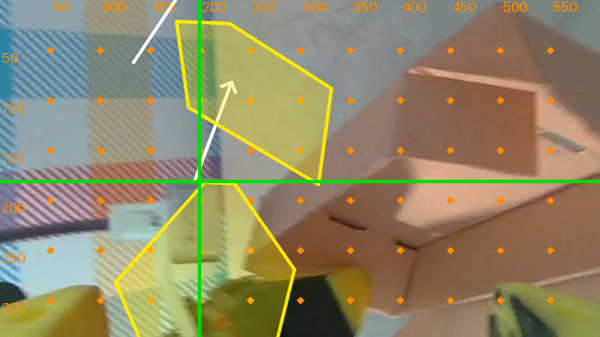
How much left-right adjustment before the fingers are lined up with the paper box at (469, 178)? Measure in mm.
Right: 80 mm
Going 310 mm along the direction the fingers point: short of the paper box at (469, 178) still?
No
